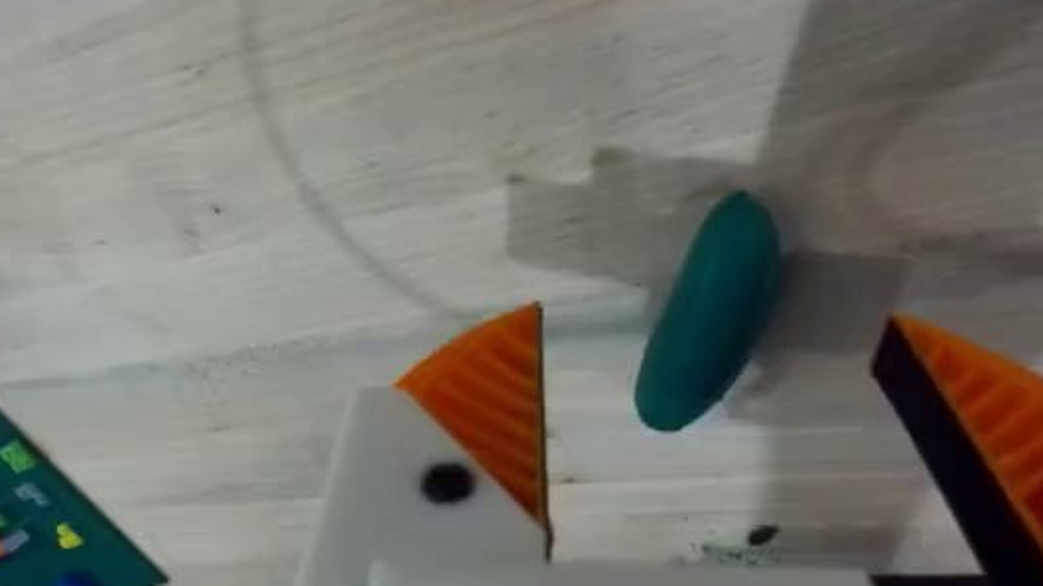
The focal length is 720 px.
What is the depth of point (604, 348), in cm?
27.3
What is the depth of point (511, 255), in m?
0.262
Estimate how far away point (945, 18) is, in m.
0.191
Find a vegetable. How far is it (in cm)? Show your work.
Position in the image: (706, 312)
Edge pixels: (670, 297), (761, 338)
Apparent size = √((761 − 670)² + (338 − 297)²) = 100 px
Actual size ≈ 3.1 cm
Depth = focal length × actual size / apparent size = 720 × 3.1 / 100 = 22.3 cm
